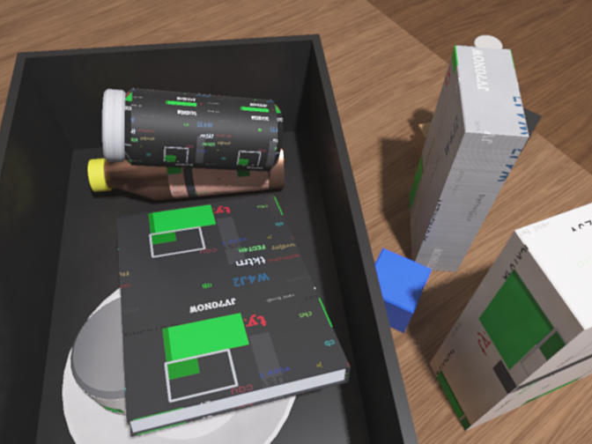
> Less than 97 centimetres between the lens and the block at (400, 286)? (Y/N)
Y.
> The book at (218, 314) is how far from the camera in centimeters? Answer in a sentence.
The range from the camera to the book at (218, 314) is 37.5 centimetres.
> distance camera the jar at (191, 130)
Use centimeters. Answer in a sentence.
The jar at (191, 130) appears at a camera distance of 41.6 centimetres.
> Is the spot at pixel (375, 120) more remote from the camera than the spot at pixel (155, 343)? (Y/N)
Y.
> Distance of the box at (465, 155) from the lens in centimeters? Answer in a sentence.
The distance between the camera and the box at (465, 155) comes out to 35.5 centimetres.
